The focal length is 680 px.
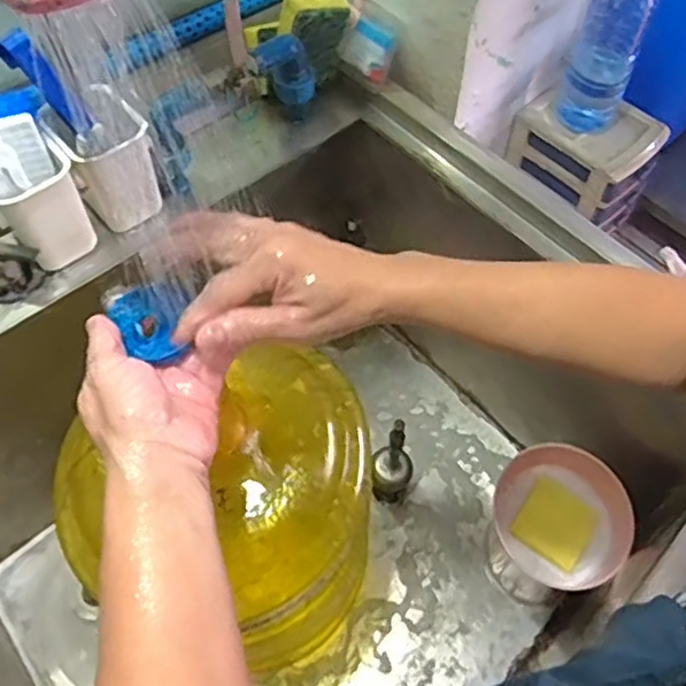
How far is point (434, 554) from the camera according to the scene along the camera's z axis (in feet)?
3.068

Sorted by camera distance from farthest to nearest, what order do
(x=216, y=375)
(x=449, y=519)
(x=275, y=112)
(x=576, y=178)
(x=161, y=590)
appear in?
1. (x=449, y=519)
2. (x=576, y=178)
3. (x=275, y=112)
4. (x=216, y=375)
5. (x=161, y=590)

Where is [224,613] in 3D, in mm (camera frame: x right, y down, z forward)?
(-56, 130, 370)

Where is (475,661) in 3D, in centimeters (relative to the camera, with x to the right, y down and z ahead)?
(16.4, 37.5, 88.3)

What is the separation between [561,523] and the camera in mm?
808

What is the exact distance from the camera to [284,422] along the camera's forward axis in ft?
1.928

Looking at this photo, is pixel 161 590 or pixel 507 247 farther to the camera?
pixel 507 247

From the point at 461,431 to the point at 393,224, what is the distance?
33.1cm

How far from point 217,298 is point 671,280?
27.6cm

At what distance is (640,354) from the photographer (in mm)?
403

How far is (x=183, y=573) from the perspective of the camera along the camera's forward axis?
14.32 inches

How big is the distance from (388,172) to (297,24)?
8.49 inches

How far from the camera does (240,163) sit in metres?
0.728

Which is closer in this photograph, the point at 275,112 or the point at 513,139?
the point at 275,112

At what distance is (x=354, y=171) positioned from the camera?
854 millimetres

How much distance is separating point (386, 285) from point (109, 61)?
35.8cm

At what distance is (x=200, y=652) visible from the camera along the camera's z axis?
350 mm

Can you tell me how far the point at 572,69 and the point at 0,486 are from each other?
91.1cm

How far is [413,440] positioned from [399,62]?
1.754 ft

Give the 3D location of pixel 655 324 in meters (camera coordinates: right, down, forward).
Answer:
(0.185, -0.012, 0.392)

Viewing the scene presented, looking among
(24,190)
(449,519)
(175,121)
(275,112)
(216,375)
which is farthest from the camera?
(449,519)

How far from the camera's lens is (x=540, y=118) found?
0.864 metres

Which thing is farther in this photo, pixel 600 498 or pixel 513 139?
pixel 513 139
